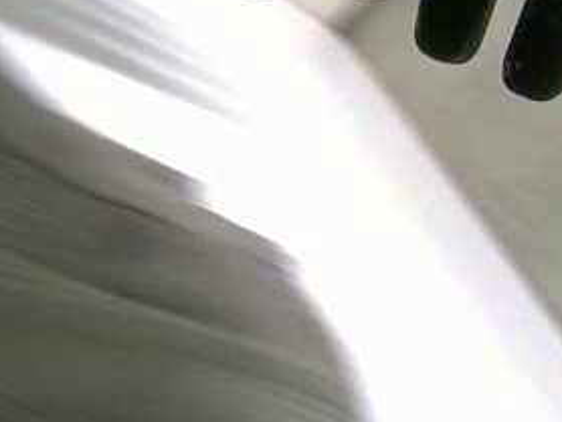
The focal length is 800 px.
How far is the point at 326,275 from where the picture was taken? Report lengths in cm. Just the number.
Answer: 42.8
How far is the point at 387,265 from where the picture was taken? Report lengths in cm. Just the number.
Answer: 49.4
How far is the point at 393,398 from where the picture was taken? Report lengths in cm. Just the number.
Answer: 37.6
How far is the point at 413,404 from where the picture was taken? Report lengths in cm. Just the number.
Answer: 38.5
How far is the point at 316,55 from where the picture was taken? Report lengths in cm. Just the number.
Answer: 75.1
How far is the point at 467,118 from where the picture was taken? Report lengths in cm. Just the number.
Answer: 78.0
